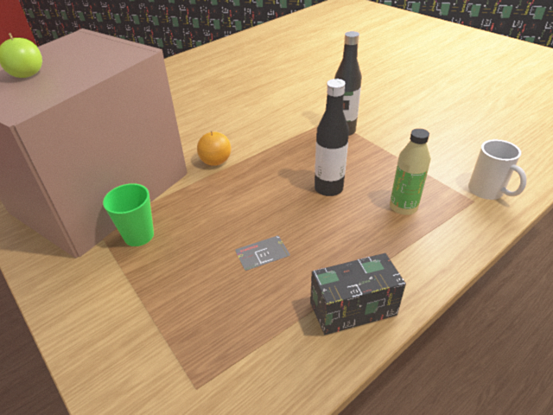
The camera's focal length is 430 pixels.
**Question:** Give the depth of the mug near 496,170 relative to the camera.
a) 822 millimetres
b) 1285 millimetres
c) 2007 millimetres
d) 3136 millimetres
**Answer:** a

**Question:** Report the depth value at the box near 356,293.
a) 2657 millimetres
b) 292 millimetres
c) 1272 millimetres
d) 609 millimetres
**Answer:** d

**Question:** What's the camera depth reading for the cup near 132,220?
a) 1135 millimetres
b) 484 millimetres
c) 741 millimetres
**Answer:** c

